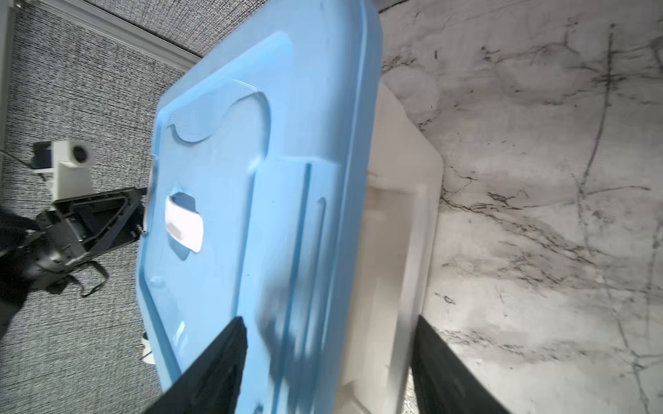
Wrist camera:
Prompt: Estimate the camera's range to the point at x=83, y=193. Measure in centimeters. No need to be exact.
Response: Approximately 30 centimeters.

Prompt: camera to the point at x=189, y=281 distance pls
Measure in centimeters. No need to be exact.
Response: It's about 17 centimeters away.

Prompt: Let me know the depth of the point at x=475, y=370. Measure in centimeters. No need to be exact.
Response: Maybe 19 centimeters.

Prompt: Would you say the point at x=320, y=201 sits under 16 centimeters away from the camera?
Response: yes

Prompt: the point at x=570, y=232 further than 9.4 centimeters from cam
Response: yes

